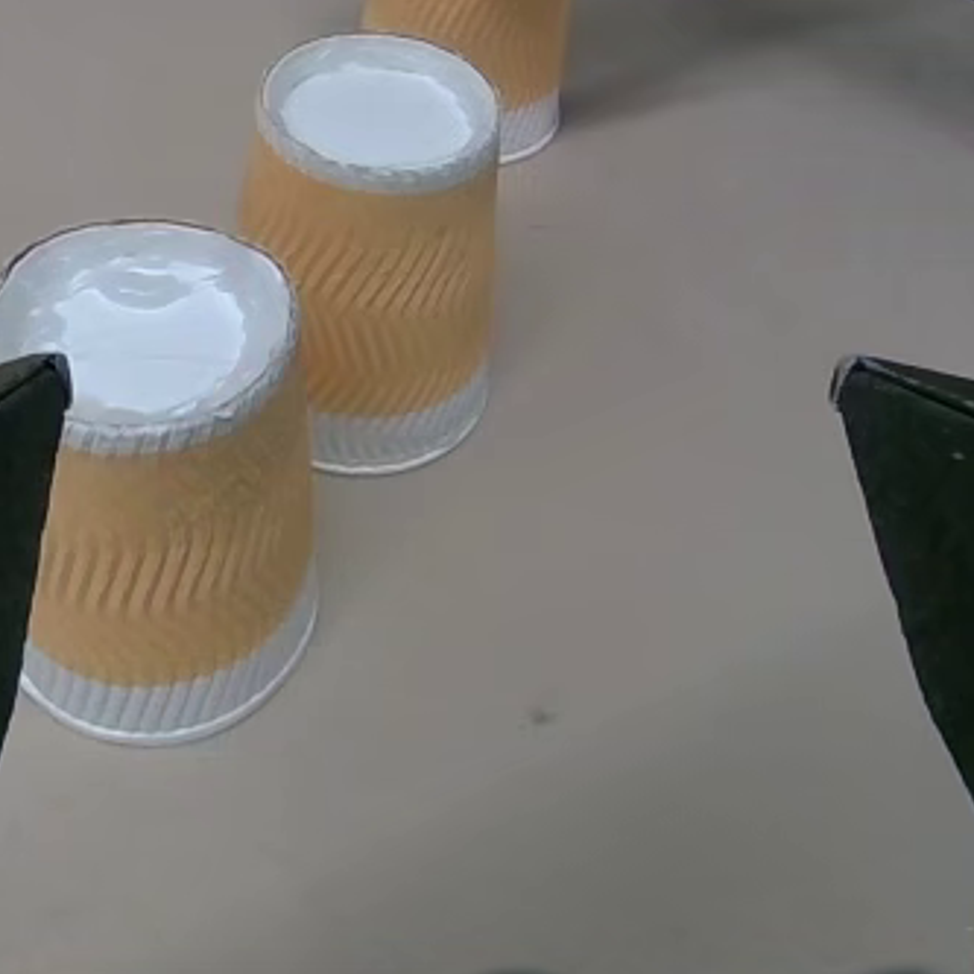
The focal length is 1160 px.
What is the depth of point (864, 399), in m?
0.10
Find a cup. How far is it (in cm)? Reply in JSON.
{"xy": [174, 583], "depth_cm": 19.3}
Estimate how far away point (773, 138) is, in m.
0.38
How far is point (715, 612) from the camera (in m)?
0.25
